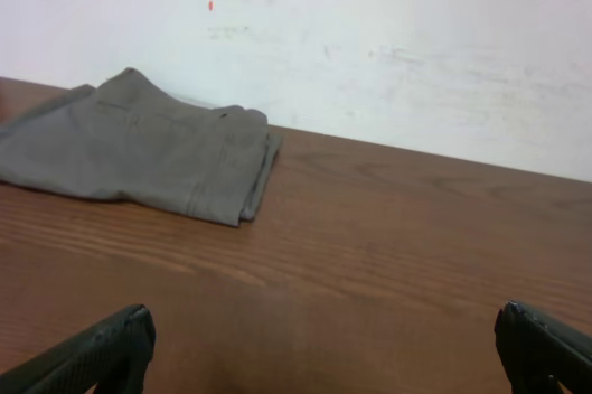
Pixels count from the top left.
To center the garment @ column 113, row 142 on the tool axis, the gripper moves 0.250 m left and 0.061 m down.
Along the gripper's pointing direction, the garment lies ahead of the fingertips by 0.335 m.
